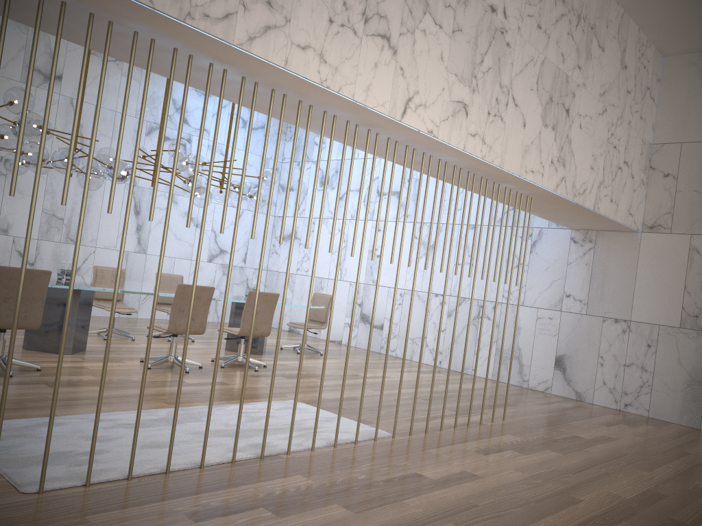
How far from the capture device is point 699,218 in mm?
8022

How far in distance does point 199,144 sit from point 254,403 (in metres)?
2.96

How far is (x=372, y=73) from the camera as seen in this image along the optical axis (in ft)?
13.9

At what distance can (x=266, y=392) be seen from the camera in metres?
6.39

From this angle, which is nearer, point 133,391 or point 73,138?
point 73,138

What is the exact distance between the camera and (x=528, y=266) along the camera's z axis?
9.59 m

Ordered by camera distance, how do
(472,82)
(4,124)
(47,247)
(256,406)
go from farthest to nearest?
(47,247) → (4,124) → (256,406) → (472,82)

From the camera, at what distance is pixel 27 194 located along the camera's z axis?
10097 millimetres

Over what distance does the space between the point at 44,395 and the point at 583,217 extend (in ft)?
21.2

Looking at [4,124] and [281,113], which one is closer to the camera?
[281,113]

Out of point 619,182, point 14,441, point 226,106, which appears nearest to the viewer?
point 14,441

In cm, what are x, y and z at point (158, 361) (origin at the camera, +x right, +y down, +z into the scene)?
(-218, 112, 690)

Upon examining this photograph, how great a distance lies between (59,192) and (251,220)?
4.12 metres

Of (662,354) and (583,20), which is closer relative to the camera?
(583,20)

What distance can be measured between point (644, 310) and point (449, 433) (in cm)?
422

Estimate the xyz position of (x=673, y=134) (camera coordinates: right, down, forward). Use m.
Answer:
(4.43, -1.77, 8.36)

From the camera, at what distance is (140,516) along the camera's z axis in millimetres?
2986

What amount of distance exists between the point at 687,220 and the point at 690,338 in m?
1.57

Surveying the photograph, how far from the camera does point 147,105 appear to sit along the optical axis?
11492 mm

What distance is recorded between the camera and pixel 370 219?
1195cm

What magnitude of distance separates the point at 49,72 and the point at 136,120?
5.42ft

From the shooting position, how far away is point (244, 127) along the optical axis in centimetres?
1315

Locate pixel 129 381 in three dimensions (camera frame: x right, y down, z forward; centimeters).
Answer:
(-218, 117, 598)
